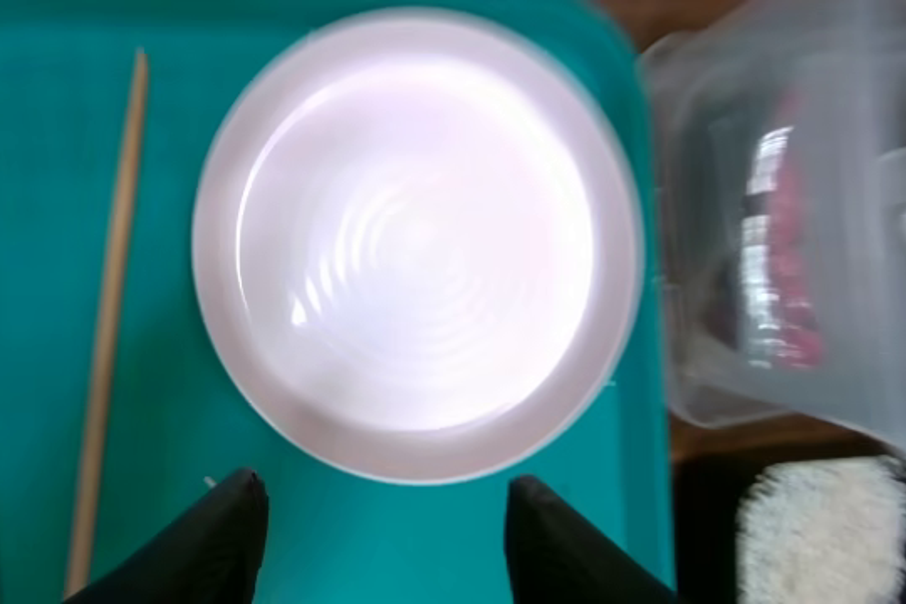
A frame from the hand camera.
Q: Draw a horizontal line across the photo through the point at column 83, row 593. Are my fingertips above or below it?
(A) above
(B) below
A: (A)
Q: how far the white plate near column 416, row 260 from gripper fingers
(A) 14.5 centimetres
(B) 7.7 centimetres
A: (A)
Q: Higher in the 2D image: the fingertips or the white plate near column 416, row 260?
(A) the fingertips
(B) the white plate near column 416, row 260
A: (B)
